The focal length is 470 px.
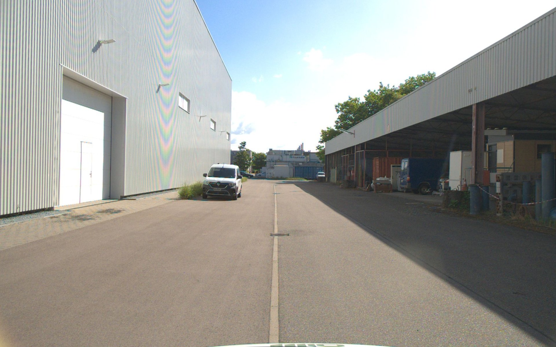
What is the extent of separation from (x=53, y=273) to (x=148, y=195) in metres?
18.7

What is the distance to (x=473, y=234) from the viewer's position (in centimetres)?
1115

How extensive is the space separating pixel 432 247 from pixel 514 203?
758 cm

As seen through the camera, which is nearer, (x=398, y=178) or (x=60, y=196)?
(x=60, y=196)

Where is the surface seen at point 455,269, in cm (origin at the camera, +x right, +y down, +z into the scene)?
(270, 147, 729)

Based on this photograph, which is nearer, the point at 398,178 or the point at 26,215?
the point at 26,215

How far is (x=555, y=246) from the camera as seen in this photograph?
9.29 m

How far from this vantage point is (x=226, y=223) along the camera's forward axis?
1387 cm

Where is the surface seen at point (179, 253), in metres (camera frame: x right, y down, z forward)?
(-1.91, 1.47, 8.65)

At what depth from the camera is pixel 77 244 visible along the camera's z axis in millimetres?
9124

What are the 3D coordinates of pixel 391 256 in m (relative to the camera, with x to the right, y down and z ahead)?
(1.95, 1.48, 8.40)

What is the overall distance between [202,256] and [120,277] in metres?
2.11

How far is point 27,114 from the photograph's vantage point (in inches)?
502

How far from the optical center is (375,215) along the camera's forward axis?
16317 millimetres

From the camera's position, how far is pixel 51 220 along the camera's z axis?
41.1 ft

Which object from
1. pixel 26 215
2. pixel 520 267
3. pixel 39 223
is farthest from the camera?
pixel 26 215

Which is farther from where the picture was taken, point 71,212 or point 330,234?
point 71,212

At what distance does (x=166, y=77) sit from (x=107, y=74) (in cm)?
1018

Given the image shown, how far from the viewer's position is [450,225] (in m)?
12.9

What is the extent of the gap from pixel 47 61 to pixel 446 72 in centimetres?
1566

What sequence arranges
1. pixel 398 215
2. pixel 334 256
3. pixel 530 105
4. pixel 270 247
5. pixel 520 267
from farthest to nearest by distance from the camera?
1. pixel 530 105
2. pixel 398 215
3. pixel 270 247
4. pixel 334 256
5. pixel 520 267

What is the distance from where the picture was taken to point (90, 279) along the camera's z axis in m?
6.36

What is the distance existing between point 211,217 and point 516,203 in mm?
10514
